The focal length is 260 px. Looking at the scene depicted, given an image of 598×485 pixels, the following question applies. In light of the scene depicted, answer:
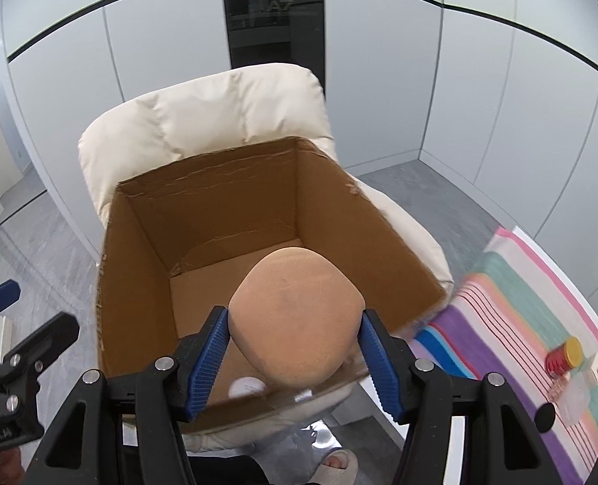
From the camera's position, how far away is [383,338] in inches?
3.50

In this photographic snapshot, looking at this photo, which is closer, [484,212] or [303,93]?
[303,93]

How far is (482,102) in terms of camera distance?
93.1cm

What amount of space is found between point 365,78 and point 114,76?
0.988 metres

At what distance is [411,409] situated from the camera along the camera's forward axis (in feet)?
0.189

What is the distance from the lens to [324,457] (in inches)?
21.09

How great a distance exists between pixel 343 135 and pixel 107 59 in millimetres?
1025

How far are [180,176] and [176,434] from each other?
342mm

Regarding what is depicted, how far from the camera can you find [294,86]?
1.502 feet

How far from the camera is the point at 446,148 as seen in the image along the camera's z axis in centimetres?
129.0

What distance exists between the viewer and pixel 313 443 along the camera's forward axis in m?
0.566

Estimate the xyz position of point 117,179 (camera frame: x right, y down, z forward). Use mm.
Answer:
(-316, -112, 369)

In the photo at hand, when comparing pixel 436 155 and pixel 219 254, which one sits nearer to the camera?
pixel 219 254

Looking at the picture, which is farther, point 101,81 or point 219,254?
point 101,81

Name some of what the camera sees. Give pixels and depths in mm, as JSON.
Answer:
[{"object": "tan sponge", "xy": [297, 313], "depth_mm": 110}, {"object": "cardboard box", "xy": [222, 215], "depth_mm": 410}]

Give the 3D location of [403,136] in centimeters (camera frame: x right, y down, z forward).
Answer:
(59.9, -60.3, 133.0)

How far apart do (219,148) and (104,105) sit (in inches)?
20.74

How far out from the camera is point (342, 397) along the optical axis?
0.345 metres
